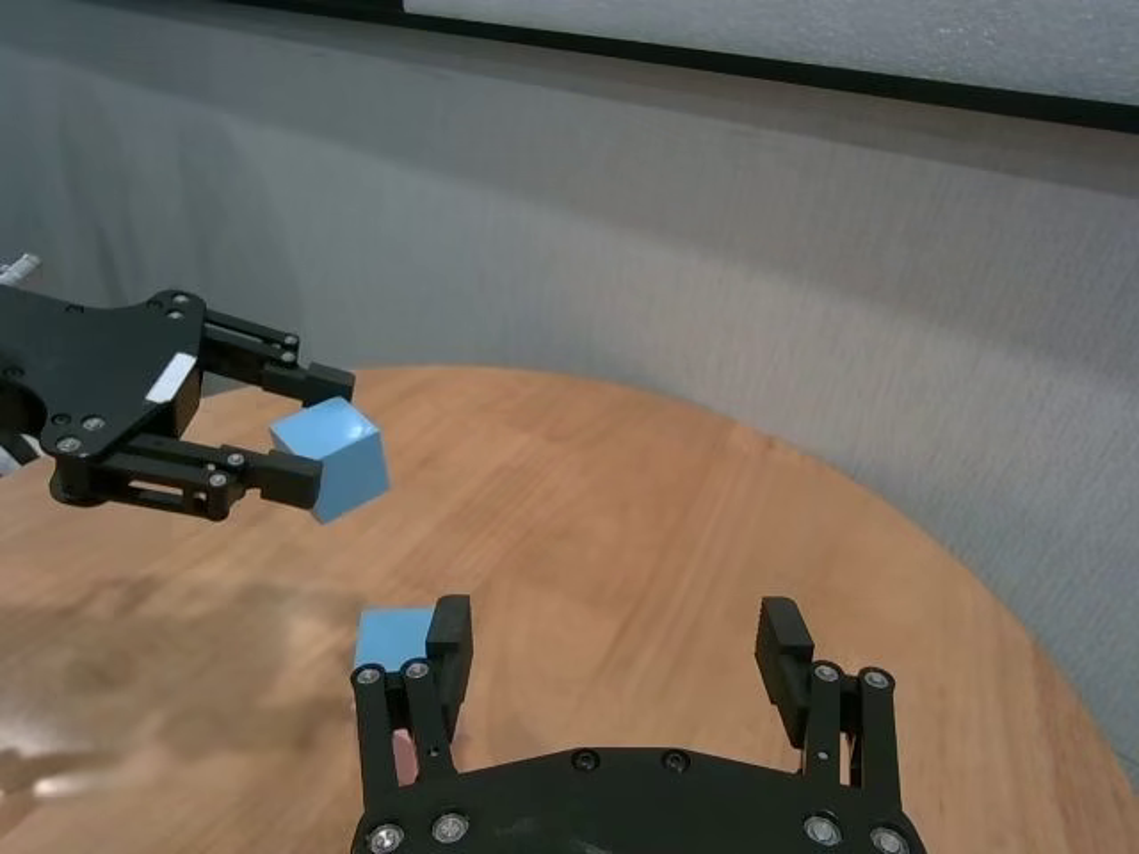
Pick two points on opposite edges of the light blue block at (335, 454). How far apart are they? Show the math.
Physical size ~ 4.1 cm
Opposite edges: (311, 407), (361, 503)
Size in pixels = sqrt((361 - 311)**2 + (503 - 407)**2) = 108 px
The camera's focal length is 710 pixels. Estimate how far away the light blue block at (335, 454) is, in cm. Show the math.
Distance = focal length * physical size / size in pixels = 710 * 4.1 / 108 = 27.0 cm
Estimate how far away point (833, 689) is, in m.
0.135
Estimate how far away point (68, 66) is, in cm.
111.2
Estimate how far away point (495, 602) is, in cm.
35.8
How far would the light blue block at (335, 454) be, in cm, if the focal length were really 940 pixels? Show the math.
Distance = focal length * physical size / size in pixels = 940 * 4.1 / 108 = 35.7 cm
